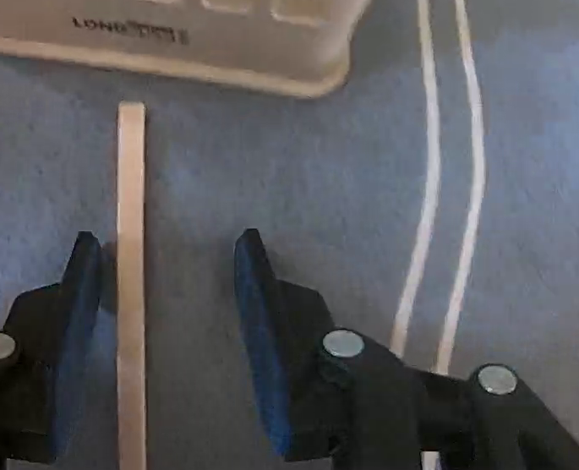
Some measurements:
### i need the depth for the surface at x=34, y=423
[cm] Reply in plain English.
The surface at x=34, y=423 has a depth from the camera of 6.7 cm.

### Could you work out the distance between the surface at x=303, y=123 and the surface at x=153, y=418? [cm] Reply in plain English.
As the crow flies, the surface at x=303, y=123 to the surface at x=153, y=418 is 8.7 cm.

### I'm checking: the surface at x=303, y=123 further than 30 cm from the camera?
No.

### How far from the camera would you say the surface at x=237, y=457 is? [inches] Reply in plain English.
Looking through the camera, the surface at x=237, y=457 is about 4.5 in away.

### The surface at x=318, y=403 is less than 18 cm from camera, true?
Yes.

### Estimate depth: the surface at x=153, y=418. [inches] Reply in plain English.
The range from the camera to the surface at x=153, y=418 is 4.4 in.

